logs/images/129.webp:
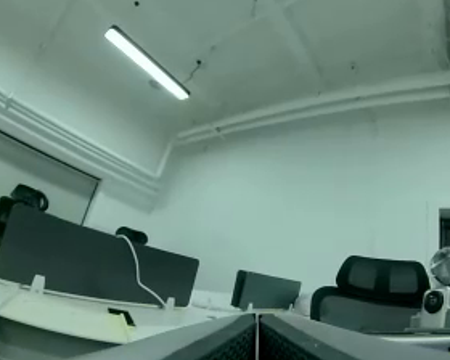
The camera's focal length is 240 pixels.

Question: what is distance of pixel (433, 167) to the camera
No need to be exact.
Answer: About 6 ft

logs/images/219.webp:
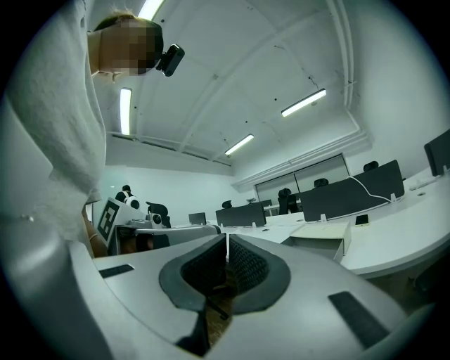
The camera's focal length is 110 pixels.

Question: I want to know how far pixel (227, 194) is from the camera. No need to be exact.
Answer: About 15 ft

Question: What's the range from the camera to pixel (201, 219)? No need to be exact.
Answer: About 6 ft

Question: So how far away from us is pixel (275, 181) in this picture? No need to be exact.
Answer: About 14 ft

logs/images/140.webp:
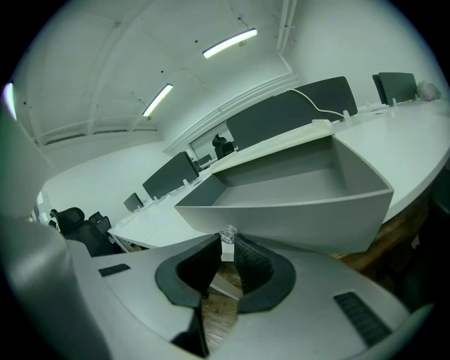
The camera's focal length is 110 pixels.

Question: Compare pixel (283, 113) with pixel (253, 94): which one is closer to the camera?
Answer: Pixel (283, 113)

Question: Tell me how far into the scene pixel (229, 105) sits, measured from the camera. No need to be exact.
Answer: About 9 ft

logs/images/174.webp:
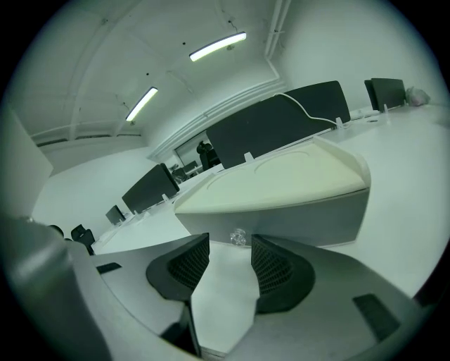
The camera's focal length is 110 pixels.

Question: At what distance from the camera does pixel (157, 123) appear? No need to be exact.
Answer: About 10 ft

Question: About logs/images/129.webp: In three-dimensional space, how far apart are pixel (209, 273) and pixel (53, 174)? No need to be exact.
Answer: About 9 ft

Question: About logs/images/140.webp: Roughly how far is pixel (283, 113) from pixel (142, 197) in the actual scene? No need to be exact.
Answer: About 12 ft

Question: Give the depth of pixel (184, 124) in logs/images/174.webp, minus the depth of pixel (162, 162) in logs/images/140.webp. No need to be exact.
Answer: -3 ft

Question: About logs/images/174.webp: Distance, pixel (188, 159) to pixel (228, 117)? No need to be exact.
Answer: About 13 ft

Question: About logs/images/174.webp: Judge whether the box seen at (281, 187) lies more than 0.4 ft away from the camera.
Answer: No

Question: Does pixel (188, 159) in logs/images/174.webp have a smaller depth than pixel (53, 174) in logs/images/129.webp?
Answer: No

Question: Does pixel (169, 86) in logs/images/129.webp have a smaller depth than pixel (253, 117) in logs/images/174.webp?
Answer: No

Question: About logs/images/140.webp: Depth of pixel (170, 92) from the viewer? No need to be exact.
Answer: About 8 ft

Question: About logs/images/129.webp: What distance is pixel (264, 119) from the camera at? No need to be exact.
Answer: About 10 ft

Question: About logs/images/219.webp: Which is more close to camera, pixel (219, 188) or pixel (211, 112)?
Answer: Pixel (211, 112)

